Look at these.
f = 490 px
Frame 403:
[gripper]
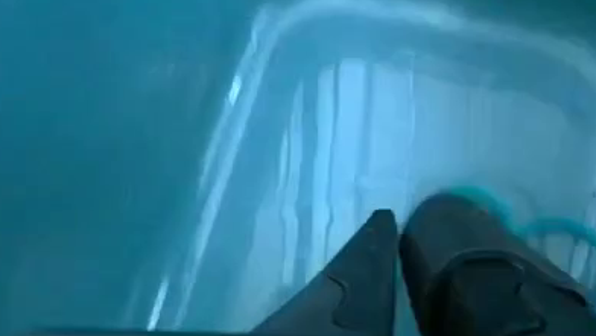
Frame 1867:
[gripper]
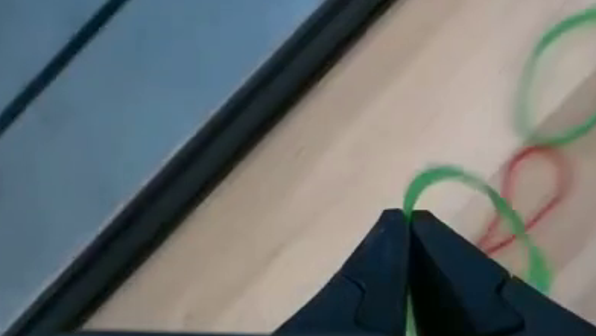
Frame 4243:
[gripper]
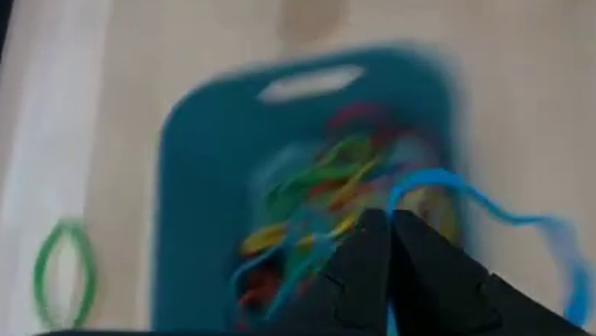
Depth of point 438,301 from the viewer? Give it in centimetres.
It's about 7.5 centimeters away.
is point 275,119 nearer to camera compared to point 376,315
No
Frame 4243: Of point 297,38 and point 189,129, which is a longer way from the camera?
Looks like point 297,38.
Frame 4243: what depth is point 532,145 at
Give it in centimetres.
It's roughly 26.1 centimeters from the lens.
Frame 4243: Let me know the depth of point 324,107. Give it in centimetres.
27.5 centimeters or so.
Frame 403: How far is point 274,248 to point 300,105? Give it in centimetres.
About 4.1 centimeters apart.
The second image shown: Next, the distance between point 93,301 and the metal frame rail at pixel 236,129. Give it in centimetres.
Approximately 11.7 centimeters.
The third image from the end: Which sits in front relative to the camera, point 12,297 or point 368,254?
Point 368,254 is in front.
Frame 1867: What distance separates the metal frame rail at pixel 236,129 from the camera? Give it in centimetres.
Around 25.4 centimeters.
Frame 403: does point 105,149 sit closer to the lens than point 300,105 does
Yes
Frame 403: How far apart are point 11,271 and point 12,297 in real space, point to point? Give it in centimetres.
About 0.6 centimeters, straight-line.
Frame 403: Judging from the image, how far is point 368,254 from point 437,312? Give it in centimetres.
It comes to 1.5 centimeters.
